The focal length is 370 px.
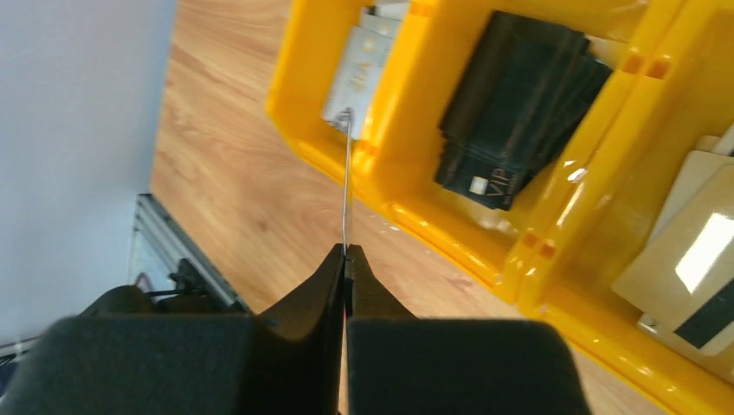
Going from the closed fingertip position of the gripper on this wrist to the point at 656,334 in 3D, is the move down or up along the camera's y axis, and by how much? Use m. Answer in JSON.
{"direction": "down", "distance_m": 0.051}

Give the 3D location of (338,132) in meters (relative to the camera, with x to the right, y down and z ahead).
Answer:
(-0.023, -0.068, 0.351)

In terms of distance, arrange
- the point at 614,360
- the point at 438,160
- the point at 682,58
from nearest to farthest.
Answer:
the point at 682,58, the point at 614,360, the point at 438,160

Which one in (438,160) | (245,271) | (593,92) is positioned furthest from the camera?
(245,271)

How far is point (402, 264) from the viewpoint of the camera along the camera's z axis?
0.329 meters

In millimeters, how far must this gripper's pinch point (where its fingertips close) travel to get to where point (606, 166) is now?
118

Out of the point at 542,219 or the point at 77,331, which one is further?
the point at 542,219

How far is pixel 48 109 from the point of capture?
559 millimetres

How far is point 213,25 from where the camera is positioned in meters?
0.514

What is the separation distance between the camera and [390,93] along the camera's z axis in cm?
23.2

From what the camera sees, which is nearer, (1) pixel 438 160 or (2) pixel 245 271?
(1) pixel 438 160

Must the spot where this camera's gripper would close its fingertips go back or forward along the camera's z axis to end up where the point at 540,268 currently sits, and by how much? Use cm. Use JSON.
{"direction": "forward", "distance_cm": 3.1}

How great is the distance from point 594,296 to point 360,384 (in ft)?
0.795

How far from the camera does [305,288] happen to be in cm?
9.8

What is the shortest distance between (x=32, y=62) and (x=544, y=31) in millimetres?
659

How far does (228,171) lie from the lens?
50.6 centimetres

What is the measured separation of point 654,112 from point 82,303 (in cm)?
91.8

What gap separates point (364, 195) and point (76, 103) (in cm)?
56.4

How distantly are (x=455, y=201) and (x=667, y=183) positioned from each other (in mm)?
126

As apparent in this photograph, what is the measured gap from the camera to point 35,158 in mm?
575

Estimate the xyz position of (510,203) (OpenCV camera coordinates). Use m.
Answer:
(0.096, -0.001, 0.242)

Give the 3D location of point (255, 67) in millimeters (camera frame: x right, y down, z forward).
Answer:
(-132, -170, 455)

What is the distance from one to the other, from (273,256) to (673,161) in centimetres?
38.2

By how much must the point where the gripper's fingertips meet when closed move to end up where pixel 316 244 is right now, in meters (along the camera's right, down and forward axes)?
(-0.045, 0.022, 0.251)

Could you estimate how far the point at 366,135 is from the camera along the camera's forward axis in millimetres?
245

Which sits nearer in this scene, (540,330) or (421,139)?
(540,330)

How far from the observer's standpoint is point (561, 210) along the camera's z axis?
17.2cm
